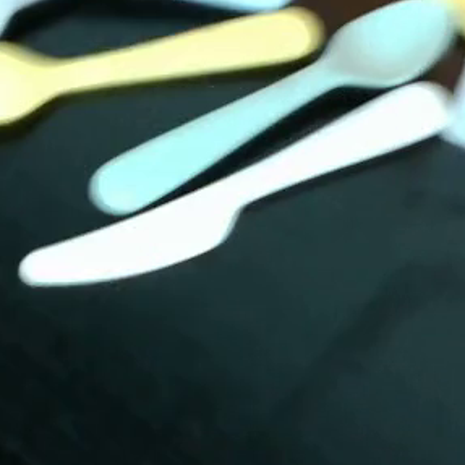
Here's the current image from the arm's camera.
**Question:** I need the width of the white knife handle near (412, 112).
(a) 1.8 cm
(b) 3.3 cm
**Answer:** (a)

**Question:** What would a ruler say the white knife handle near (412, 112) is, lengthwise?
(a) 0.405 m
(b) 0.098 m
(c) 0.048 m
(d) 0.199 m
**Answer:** (b)

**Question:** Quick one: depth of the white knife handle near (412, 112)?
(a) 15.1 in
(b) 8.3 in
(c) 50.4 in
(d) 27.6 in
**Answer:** (a)

